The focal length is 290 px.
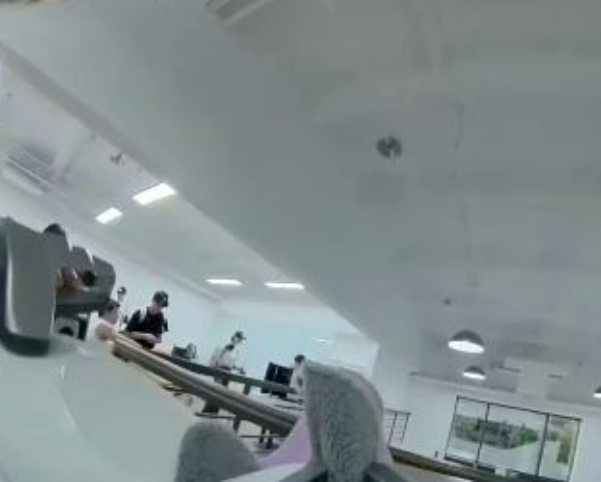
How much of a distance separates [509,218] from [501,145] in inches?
43.61

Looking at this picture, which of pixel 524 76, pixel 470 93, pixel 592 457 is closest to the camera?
pixel 524 76

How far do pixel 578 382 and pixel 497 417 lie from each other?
2.086 metres

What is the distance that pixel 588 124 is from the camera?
1.859m

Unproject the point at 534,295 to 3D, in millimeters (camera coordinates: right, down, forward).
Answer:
(3873, 706, 3889)

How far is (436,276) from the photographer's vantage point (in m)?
4.652

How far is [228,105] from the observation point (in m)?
2.423

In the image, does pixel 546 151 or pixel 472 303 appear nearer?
pixel 546 151

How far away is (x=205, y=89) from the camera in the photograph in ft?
7.401

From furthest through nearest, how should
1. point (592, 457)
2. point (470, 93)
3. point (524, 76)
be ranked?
point (592, 457) > point (470, 93) > point (524, 76)

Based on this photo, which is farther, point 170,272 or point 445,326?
point 170,272

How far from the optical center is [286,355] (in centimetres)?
580.3

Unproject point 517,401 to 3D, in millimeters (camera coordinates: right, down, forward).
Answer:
(4999, 3478, 4860)

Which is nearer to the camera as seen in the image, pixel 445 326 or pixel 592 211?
pixel 592 211

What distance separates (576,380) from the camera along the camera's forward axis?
419.0 cm

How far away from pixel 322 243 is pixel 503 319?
4.148 m

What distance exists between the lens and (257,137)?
268.6 cm

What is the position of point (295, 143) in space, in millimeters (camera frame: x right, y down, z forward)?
(-58, -970, 3005)

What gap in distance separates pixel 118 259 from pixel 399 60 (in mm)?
6751

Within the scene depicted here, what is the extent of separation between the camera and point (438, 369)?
19.016 feet

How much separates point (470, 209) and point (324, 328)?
12.212ft

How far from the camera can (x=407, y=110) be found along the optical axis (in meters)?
2.685

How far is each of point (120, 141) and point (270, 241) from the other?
1582mm
